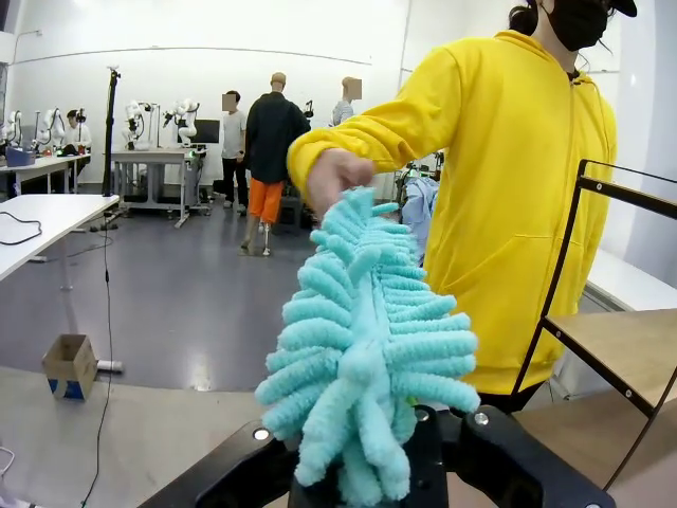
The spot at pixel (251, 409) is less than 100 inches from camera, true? Yep.
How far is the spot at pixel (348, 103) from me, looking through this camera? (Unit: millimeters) About 3087 millimeters.
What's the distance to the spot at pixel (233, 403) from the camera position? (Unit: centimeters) About 174.0 centimeters.
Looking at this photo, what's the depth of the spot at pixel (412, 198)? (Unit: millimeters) About 2419 millimeters.
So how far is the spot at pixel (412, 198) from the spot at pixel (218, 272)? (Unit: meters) About 1.787 meters.
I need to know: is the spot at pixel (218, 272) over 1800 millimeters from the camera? Yep.
